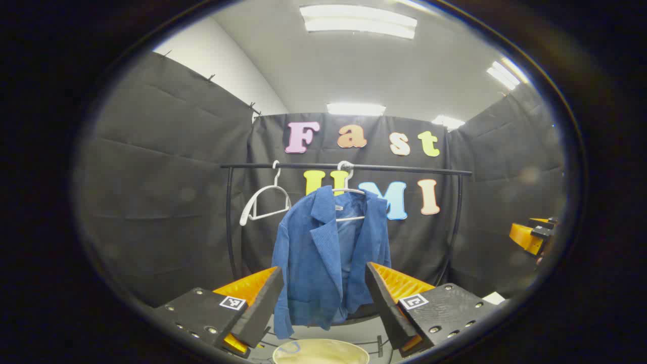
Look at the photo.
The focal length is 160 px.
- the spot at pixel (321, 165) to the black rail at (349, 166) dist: 0.087 m.
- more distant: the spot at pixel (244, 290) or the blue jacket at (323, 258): The blue jacket at (323, 258).
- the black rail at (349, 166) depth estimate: 0.485 m.
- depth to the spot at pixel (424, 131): 1.077 m.
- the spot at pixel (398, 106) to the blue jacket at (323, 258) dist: 3.320 m.
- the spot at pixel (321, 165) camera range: 0.505 m.
